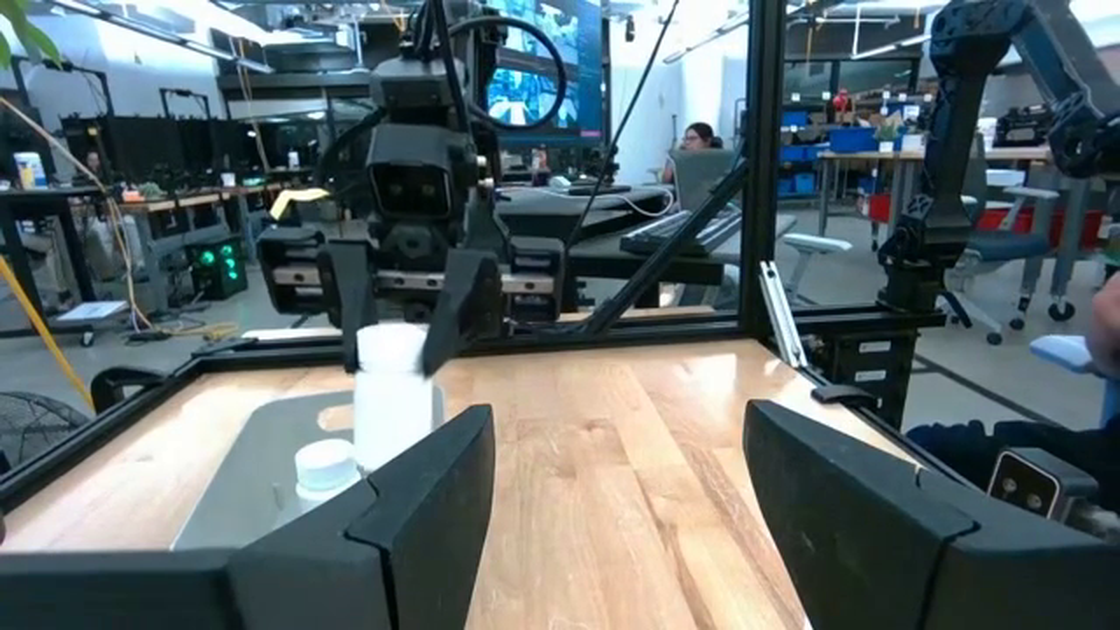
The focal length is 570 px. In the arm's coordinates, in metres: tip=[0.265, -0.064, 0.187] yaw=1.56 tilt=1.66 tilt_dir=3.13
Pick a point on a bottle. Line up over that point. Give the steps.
Bottle: pixel (394, 392)
Spot straight below the gripper: below the picture
Offset right in the picture ≈ -0.098 m
Offset up in the picture ≈ 0.163 m
Picture right, in the arm's axes = (cos(yaw), sin(yaw)) = (cos(1.56), sin(1.56)) = (0.011, 1.000)
Picture up, in the arm's axes = (-sin(yaw), cos(yaw)) = (-1.000, 0.011)
Move = offset right × picture right + offset up × picture up = -0.098 × (0.011, 1.000) + 0.163 × (-1.000, 0.011) = (-0.164, -0.096) m
Goal = tip + move = (0.265, -0.064) + (-0.164, -0.096) = (0.101, -0.160) m
Length of the move = √((-0.164)² + (-0.096)²) = 0.190 m
Lined up before moving (within 0.02 m)? 0.190 ≥ 0.02, so no
